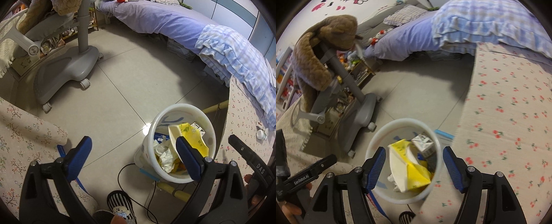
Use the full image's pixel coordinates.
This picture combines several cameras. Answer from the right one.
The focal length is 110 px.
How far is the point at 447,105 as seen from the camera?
563 mm

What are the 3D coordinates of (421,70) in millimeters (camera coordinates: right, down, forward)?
(60, -436, 839)

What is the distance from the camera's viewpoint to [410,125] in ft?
0.801

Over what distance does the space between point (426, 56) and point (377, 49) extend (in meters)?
0.519

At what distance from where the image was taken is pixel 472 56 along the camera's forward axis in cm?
63.9

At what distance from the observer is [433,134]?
0.192 meters

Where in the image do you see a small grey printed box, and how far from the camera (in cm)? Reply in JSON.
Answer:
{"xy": [422, 143], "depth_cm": 21.8}

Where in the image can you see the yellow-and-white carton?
[407,174]

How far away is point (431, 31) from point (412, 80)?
0.458 metres

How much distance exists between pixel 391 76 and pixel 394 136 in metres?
0.968

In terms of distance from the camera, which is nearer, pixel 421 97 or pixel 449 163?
pixel 449 163

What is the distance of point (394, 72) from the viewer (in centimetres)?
108.3

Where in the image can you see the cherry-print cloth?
(508, 120)

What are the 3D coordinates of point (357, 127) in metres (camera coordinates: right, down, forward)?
(-0.468, 0.051, 0.764)

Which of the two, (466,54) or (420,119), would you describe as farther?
(466,54)

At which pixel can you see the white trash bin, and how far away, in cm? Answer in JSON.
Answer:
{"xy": [372, 143], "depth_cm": 24.6}

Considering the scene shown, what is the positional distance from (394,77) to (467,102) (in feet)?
3.228

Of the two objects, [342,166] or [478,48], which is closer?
[478,48]

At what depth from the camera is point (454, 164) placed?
8.2cm

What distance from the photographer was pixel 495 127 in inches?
5.18

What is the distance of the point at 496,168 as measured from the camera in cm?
10.5
